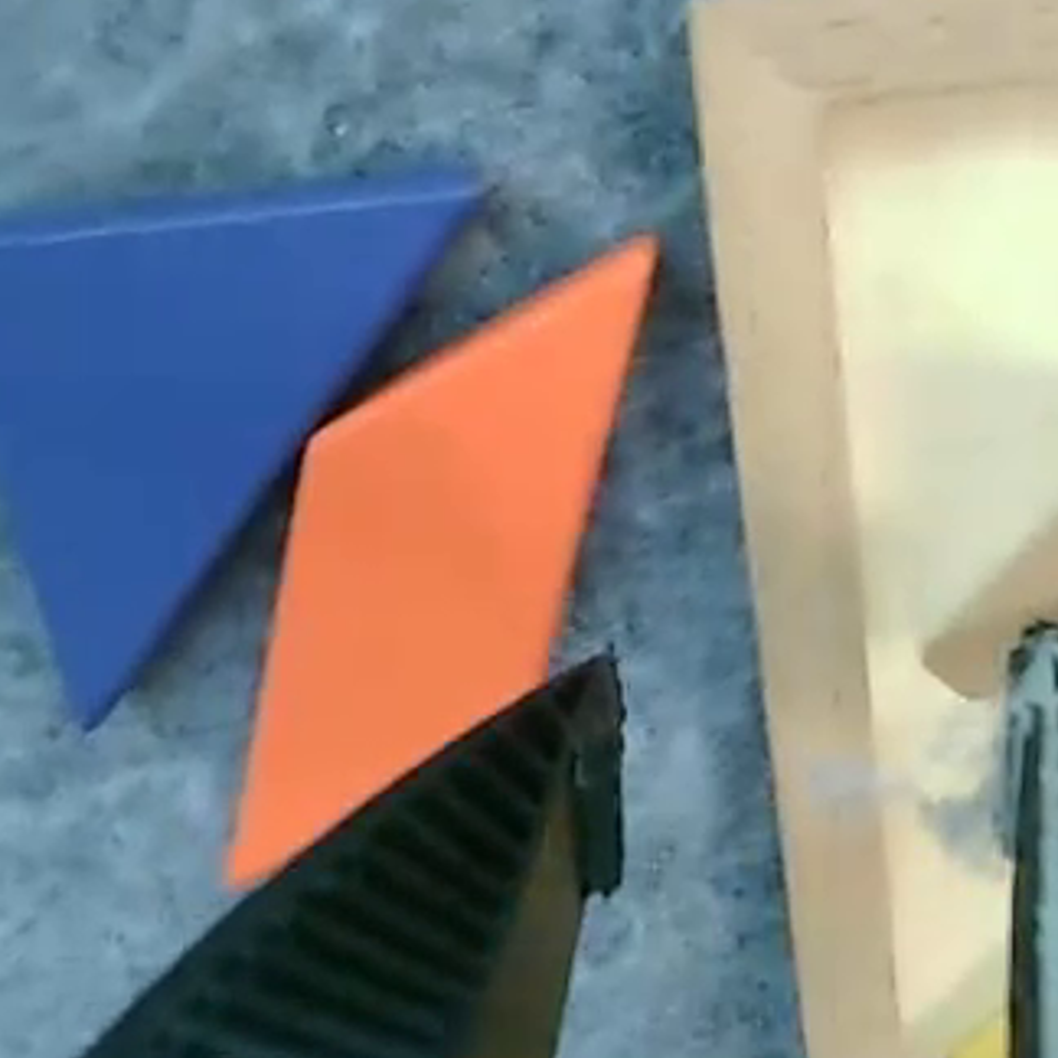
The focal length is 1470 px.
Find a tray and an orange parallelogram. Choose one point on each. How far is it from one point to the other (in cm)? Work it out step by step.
Tray: at (755, 351), depth: about 12.5 cm
Orange parallelogram: at (448, 560), depth: about 13.0 cm
Gap across the image: about 3.2 cm
Depth gap = 13.0 - 12.5 = 0.5 cm
Straight-line distance = sqrt(gap across the image^2 + depth gap^2) = sqrt(3.2^2 + 0.5^2) = 3.2 cm
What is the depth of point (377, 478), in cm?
12.8
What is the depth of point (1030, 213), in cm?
12.4
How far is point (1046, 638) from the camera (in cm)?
12.2
